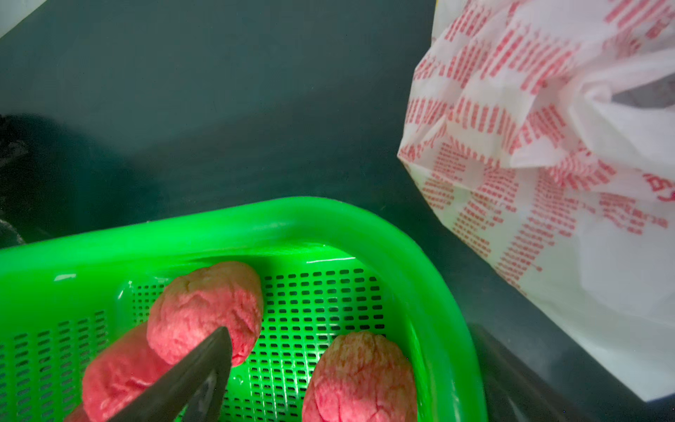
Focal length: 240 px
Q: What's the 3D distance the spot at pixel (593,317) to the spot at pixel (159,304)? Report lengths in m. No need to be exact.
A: 0.24 m
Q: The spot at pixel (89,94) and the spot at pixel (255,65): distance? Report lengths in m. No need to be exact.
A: 0.25 m
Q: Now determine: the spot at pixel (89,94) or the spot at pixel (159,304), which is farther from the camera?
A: The spot at pixel (89,94)
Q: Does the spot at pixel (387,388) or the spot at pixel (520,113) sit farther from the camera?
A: The spot at pixel (387,388)
